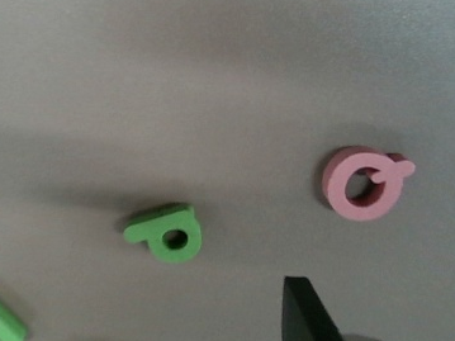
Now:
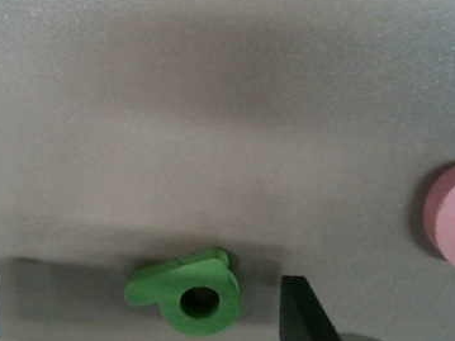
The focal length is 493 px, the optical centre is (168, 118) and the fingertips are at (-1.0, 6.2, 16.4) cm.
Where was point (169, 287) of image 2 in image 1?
[155, 229]
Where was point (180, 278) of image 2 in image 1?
[162, 223]
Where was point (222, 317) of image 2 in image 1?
[189, 249]
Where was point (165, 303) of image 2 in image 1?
[151, 240]
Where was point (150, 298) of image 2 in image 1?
[141, 237]
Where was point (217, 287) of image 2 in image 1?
[186, 229]
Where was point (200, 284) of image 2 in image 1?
[175, 227]
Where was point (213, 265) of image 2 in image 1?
[184, 214]
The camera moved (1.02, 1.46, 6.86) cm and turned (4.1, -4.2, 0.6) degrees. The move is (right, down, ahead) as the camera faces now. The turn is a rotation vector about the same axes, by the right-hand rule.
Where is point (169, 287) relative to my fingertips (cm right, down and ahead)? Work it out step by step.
Same point in image 1: (155, 229)
Lens distortion: small
Without the rotation = (155, 229) rotated by (-4.1, 4.2, -0.6) degrees = (193, 267)
Shift in x = 193 − 169 = 24 px
Pixels from centre = 193 − 168 = 25 px
Depth = (focal length × move right − pixels from centre × move ahead) / shift = (493 × 1.02 − 25 × 6.86) / 24 = (502.86 − 171.5) / 24 = 331.36 / 24 = 13.8 cm
Right of the camera = (x − centre x) × depth / focal length = (169 − 168) × 13.8 / 493 = 0.0 cm
Down from the camera = (y − centre y) × depth / focal length = (287 − 118) × 13.8 / 493 = 4.7 cm
From the fingertips = (right, down, depth) − fingertips = (0.0, 4.7, 13.8) − (-1.0, 6.2, 16.4) = (1.0, -1.5, -2.6) cm
Between the fingers? maybe
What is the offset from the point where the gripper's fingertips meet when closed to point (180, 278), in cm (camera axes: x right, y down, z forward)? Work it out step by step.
Same point in image 1: (162, 223)
Lens distortion: small
Without the rotation = (162, 223) rotated by (-4.1, 4.2, -0.6) degrees = (200, 261)
Shift in x = 200 − 180 = 20 px
Pixels from centre = 200 − 168 = 32 px
Depth = (focal length × move right − pixels from centre × move ahead) / shift = (493 × 1.02 − 32 × 6.86) / 20 = (502.86 − 219.52) / 20 = 283.34 / 20 = 14.2 cm
Right of the camera = (x − centre x) × depth / focal length = (180 − 168) × 14.2 / 493 = 0.3 cm
Down from the camera = (y − centre y) × depth / focal length = (278 − 118) × 14.2 / 493 = 4.6 cm
From the fingertips = (right, down, depth) − fingertips = (0.3, 4.6, 14.2) − (-1.0, 6.2, 16.4) = (1.3, -1.6, -2.2) cm
Between the fingers? maybe
